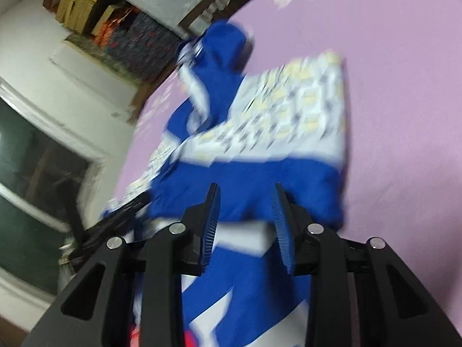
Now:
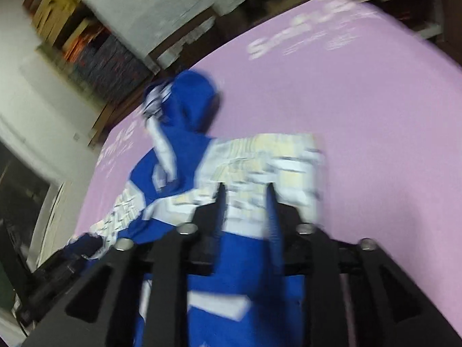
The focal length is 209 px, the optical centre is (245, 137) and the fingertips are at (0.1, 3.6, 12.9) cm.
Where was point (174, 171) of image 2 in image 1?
[207, 110]
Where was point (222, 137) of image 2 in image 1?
[252, 73]
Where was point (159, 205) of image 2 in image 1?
[185, 146]
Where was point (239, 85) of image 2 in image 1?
[269, 31]
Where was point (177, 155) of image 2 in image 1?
[210, 94]
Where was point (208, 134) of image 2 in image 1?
[240, 75]
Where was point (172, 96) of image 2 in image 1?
[204, 47]
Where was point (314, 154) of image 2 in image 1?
[335, 69]
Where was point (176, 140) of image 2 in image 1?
[208, 80]
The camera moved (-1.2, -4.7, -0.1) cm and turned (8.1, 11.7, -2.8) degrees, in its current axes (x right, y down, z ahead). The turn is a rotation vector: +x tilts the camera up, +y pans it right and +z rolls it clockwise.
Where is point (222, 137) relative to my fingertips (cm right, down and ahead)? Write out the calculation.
In image 1: (252, 73)
Lens distortion: small
With the camera's turn undone = (252, 73) rotated by (-8.1, -11.7, 2.8) degrees = (212, 103)
Shift in y = 103 - 137 = -34 px
Pixels from centre = 103 - 137 = -34 px
Depth = (focal length × move down - pixels from centre × move ahead) / shift = (209 × (-4.7) - (-34) × (-0.1)) / (-34) = (-982.3 - 3.4) / (-34) = -985.7 / (-34) = 29.0 cm
Right of the camera = (x - centre x) × depth / focal length = (222 - 245) × 29.0 / 209 = -3.2 cm
Down from the camera = (y - centre y) × depth / focal length = (137 - 137) × 29.0 / 209 = 0.0 cm
From the fingertips = (right, down, depth) - fingertips = (-3.2, 0.0, 29.0) - (0.1, 3.6, 12.9) = (-3.3, -3.6, 16.1) cm
Would closing now pinch that exact spot? no
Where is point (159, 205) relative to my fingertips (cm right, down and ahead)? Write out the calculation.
In image 1: (185, 146)
Lens distortion: too large to triangulate
Depth ≈ 24.5 cm
Right of the camera ≈ -11.1 cm
Down from the camera ≈ 8.8 cm
From the fingertips = (right, down, depth) - fingertips = (-11.1, 8.8, 24.5) - (0.1, 3.6, 12.9) = (-11.2, 5.2, 11.6) cm
Would closing now pinch that exact spot? no
